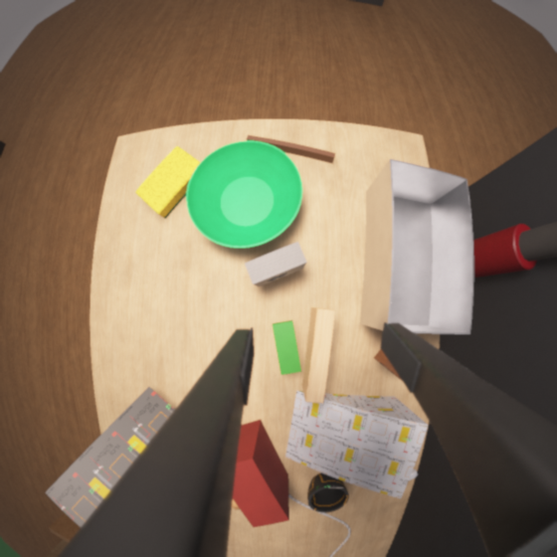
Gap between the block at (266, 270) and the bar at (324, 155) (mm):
151
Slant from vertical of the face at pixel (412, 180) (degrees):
0
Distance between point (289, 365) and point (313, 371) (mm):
55
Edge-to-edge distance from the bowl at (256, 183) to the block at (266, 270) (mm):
18
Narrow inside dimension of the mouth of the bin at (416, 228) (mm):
113
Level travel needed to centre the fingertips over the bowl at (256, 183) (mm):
179
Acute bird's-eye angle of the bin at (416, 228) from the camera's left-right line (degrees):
85
